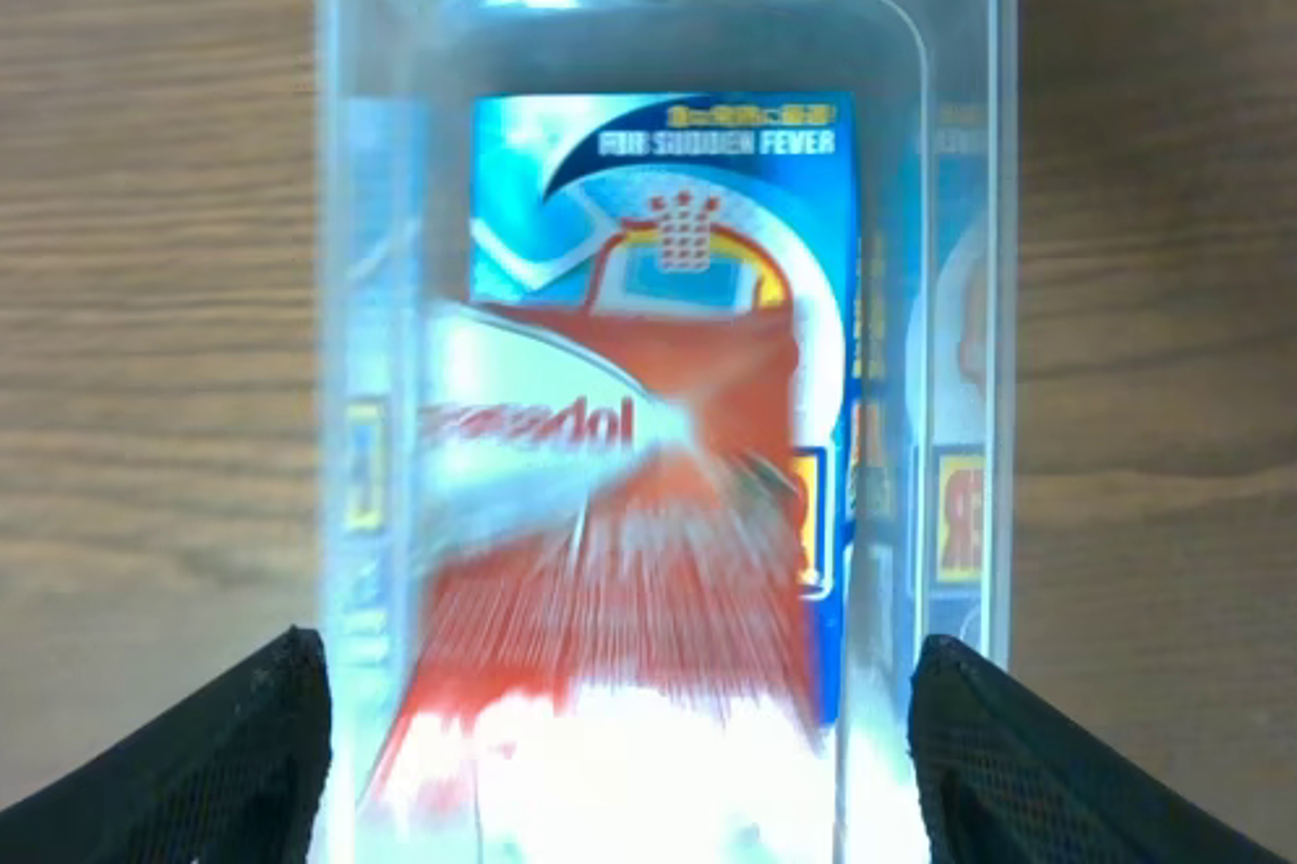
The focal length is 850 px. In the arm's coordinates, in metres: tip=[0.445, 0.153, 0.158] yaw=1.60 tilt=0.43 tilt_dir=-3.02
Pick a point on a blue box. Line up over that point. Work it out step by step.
Blue box: at (666, 173)
Going straight down, the gripper lands at: (641, 524)
Offset right in the image ≈ 0.007 m
Offset up in the image ≈ 0.091 m
Image right, in the arm's axes = (cos(yaw), sin(yaw)) = (cos(1.60), sin(1.60)) = (-0.029, 1.000)
Image up, in the arm's axes = (-sin(yaw), cos(yaw)) = (-1.000, -0.029)
Move = offset right × image right + offset up × image up = 0.007 × (-0.029, 1.000) + 0.091 × (-1.000, -0.029) = (-0.091, 0.004) m
Goal = tip + move = (0.445, 0.153) + (-0.091, 0.004) = (0.354, 0.157) m
Length of the move = √((-0.091)² + 0.004²) = 0.091 m
Lined up to begin with (within 0.02 m)? 0.091 ≥ 0.02, so no
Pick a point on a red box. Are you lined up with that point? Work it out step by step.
Red box: at (604, 580)
Going straight down, the gripper lands at: (641, 524)
Offset right in the image ≈ -0.009 m
Offset up in the image ≈ -0.016 m
Image right, in the arm's axes = (cos(yaw), sin(yaw)) = (cos(1.60), sin(1.60)) = (-0.029, 1.000)
Image up, in the arm's axes = (-sin(yaw), cos(yaw)) = (-1.000, -0.029)
Move = offset right × image right + offset up × image up = -0.009 × (-0.029, 1.000) + (-0.016) × (-1.000, -0.029) = (0.016, -0.009) m
Goal = tip + move = (0.445, 0.153) + (0.016, -0.009) = (0.461, 0.144) m
Length of the move = √(0.016² + (-0.009)²) = 0.018 m
Lined up (within 0.02 m)? 0.018 < 0.02, so yes
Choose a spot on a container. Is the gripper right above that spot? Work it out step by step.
Container: at (953, 238)
Going straight down, the gripper lands at: (641, 524)
Offset right in the image ≈ 0.093 m
Offset up in the image ≈ 0.080 m
Image right, in the arm's axes = (cos(yaw), sin(yaw)) = (cos(1.60), sin(1.60)) = (-0.029, 1.000)
Image up, in the arm's axes = (-sin(yaw), cos(yaw)) = (-1.000, -0.029)
Move = offset right × image right + offset up × image up = 0.093 × (-0.029, 1.000) + 0.080 × (-1.000, -0.029) = (-0.083, 0.091) m
Goal = tip + move = (0.445, 0.153) + (-0.083, 0.091) = (0.362, 0.244) m
Length of the move = √((-0.083)² + 0.091²) = 0.123 m
Lined up (within 0.02 m)? 0.123 ≥ 0.02, so no
